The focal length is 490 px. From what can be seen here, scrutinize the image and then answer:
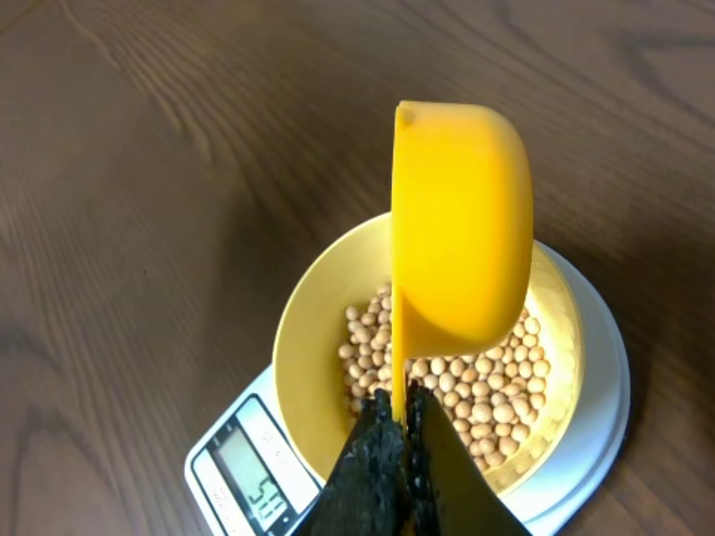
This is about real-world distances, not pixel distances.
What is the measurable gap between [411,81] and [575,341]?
268mm

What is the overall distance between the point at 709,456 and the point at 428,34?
13.26 inches

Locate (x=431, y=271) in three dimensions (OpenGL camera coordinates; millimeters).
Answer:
(15, -1, -95)

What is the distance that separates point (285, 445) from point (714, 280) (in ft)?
0.752

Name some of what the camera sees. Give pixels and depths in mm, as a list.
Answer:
- yellow scoop (459, 224): 95 mm
- soybeans (489, 395): 197 mm
- pale-yellow bowl (306, 322): 212 mm

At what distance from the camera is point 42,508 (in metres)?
0.313

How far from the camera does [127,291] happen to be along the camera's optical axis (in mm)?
373

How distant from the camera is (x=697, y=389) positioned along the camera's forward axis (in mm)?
209

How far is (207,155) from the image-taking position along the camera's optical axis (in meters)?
0.411

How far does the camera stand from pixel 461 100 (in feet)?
1.107

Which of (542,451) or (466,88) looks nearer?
(542,451)

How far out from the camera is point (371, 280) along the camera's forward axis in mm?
226

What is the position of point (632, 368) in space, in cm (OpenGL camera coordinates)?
(13.2, -4.8, -22.3)

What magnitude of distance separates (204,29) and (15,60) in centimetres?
30.6

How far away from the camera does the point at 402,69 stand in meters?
0.373

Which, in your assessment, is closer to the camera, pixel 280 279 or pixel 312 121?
pixel 280 279

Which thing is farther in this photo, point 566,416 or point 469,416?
point 469,416

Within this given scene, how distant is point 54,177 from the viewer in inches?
18.91
